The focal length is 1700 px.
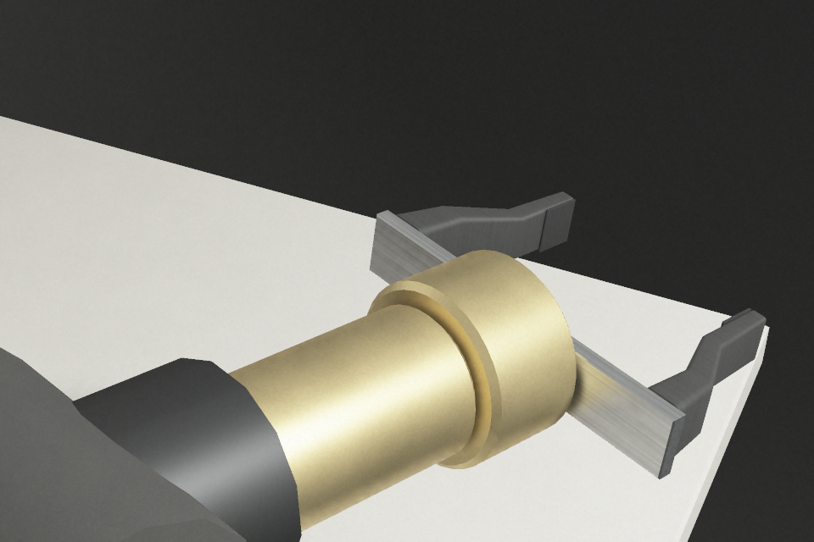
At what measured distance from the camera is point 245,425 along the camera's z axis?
0.45 metres

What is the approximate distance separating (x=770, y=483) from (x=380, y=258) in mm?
1337

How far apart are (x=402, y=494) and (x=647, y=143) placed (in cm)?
166.0

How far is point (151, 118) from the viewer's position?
2412 millimetres

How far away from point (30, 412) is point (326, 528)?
382 mm

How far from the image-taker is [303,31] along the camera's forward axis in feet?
8.67

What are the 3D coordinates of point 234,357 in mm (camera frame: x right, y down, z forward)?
(-91, 46, 894)

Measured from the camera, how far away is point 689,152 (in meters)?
2.40

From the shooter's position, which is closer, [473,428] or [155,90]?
[473,428]

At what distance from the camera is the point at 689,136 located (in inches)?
95.75

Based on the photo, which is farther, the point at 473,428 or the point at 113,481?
the point at 473,428

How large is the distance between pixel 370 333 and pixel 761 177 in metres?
1.92

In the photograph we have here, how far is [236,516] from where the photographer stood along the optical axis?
1.445ft

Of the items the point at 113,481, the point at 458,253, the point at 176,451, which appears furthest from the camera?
the point at 458,253

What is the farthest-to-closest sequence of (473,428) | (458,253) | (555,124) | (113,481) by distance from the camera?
(555,124) → (458,253) → (473,428) → (113,481)

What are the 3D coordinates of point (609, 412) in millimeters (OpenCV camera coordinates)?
(62, 44, 525)

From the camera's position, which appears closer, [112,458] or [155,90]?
[112,458]

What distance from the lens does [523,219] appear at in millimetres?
598

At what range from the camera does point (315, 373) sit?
0.48 m

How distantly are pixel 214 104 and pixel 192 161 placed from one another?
0.16m

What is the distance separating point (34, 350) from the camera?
35.12 inches

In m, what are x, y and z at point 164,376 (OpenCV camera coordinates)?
(-0.066, 0.029, 0.461)

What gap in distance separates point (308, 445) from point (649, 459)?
0.11 metres
